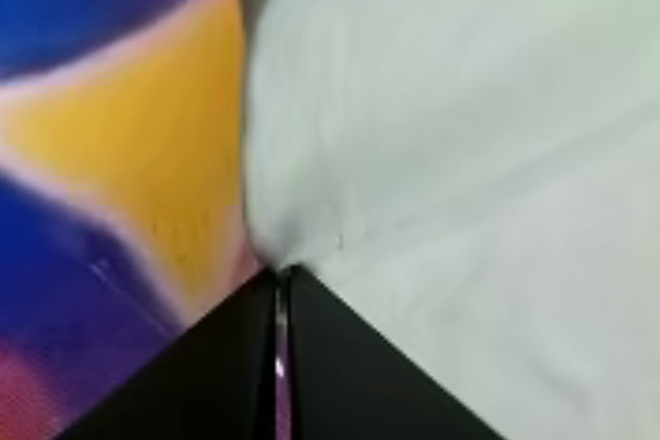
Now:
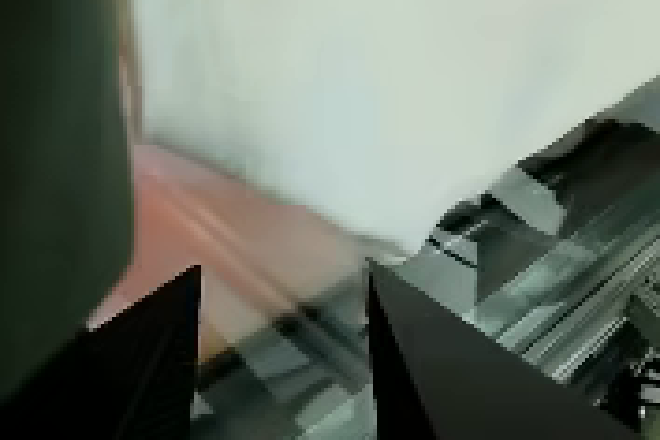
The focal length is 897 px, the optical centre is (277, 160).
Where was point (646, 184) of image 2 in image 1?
out of view
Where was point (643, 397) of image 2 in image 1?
out of view
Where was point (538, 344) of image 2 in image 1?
out of view
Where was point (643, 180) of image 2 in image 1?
out of view
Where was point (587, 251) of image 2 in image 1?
out of view
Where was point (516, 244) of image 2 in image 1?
out of view
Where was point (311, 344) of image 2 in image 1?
out of view
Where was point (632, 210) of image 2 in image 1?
out of view
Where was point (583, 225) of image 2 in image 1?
out of view
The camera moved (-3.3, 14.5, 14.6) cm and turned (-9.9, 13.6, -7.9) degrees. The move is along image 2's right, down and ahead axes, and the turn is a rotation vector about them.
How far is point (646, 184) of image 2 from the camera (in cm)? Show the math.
Match in image 1: out of view, so can't triangulate
Estimated depth ≈ 48.9 cm
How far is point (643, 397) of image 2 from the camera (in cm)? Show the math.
Match in image 1: out of view, so can't triangulate
Estimated depth ≈ 67.9 cm
